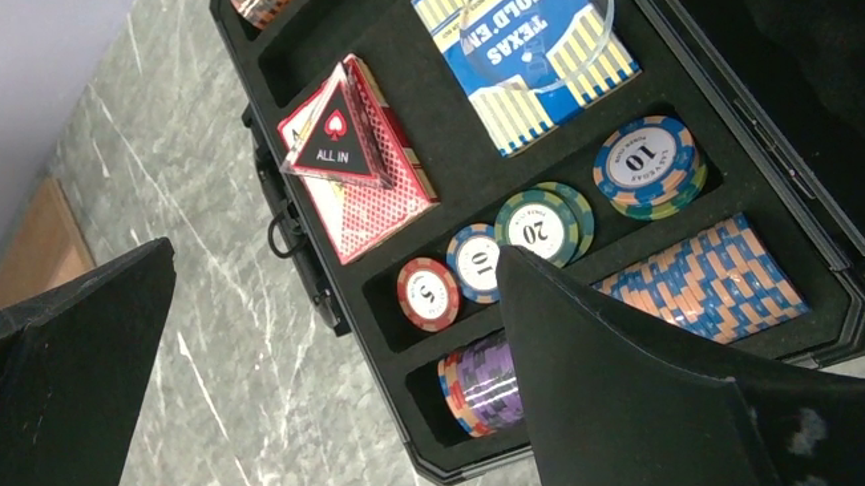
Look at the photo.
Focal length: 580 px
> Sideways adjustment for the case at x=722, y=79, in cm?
My estimate is 13.9 centimetres right.
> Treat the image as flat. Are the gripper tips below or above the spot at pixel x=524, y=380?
In the image, the gripper tips are above the spot at pixel x=524, y=380.
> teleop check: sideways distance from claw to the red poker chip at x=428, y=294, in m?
0.045 metres right to line up with the red poker chip at x=428, y=294.
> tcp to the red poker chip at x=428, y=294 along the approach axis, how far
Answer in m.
Around 0.070 metres to go.
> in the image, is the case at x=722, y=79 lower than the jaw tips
No.
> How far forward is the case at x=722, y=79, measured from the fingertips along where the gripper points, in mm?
The case at x=722, y=79 is 81 millimetres ahead.
